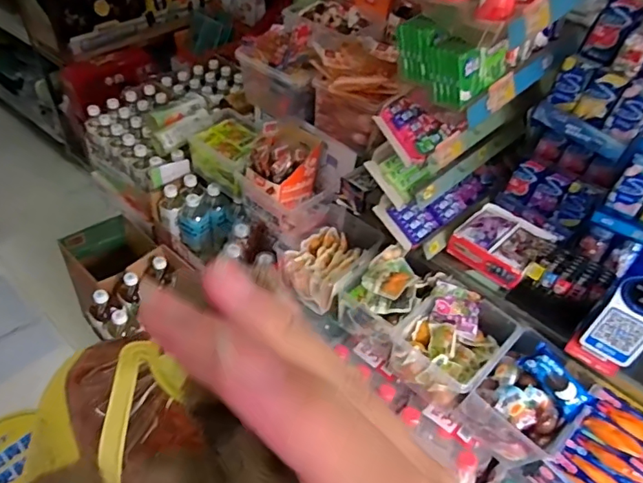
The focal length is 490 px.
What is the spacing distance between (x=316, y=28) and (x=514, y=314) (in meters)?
0.72

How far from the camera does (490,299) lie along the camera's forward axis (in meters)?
0.94

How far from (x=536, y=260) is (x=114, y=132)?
109.0cm

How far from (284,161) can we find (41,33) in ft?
4.90

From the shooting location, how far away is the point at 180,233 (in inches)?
49.40

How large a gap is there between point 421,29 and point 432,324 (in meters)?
0.49

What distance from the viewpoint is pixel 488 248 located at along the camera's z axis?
37.47 inches

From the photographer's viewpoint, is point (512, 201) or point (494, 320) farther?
point (512, 201)

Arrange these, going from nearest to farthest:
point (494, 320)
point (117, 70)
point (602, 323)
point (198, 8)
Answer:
1. point (602, 323)
2. point (494, 320)
3. point (117, 70)
4. point (198, 8)

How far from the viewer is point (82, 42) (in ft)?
6.38

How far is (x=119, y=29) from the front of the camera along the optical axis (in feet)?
6.79

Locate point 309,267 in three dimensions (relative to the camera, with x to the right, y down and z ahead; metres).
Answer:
(-0.029, 0.061, 1.050)

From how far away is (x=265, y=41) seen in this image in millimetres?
1090

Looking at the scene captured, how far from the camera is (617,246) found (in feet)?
3.13

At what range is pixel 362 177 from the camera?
41.98 inches

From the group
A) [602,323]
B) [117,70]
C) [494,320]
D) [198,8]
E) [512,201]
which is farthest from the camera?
[198,8]

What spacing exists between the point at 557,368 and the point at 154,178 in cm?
97.2

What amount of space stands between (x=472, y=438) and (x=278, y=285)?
0.48 m

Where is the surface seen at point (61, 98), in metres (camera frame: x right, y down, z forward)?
(-1.143, -0.612, 2.132)

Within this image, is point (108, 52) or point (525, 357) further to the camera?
point (108, 52)

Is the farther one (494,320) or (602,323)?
(494,320)

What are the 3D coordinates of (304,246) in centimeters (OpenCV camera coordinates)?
(-4.2, 1.8, 109.0)

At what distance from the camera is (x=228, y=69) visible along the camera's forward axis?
1.60m
